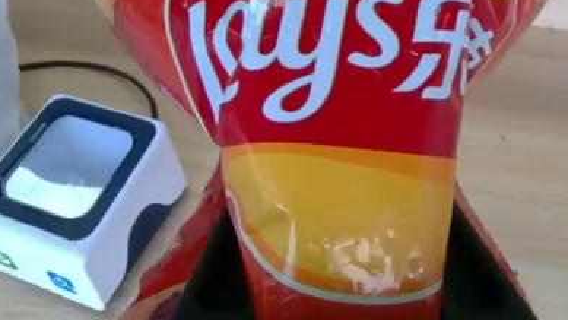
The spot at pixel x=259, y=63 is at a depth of 66 mm.
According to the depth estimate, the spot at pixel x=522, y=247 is 321 mm from the camera.
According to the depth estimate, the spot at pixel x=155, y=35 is 81 mm from the camera.
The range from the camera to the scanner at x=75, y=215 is 273 mm.
